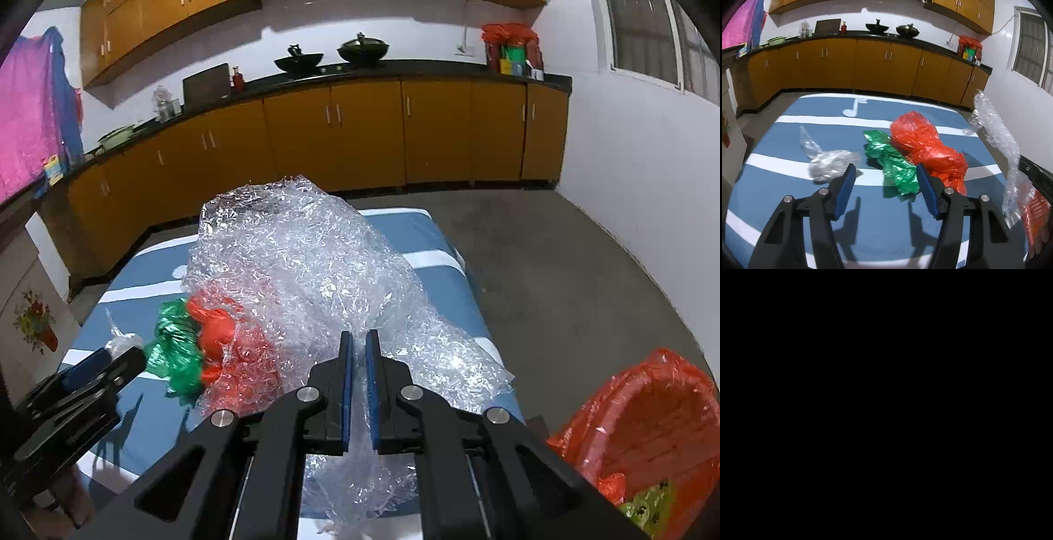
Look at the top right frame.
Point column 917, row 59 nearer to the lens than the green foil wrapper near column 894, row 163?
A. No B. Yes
A
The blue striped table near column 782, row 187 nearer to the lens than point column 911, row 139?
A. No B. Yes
B
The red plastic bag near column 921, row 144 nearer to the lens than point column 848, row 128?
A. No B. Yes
B
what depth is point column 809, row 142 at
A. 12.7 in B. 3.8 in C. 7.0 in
C
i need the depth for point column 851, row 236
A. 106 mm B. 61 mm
A
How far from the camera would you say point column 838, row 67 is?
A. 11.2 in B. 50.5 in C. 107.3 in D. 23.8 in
B
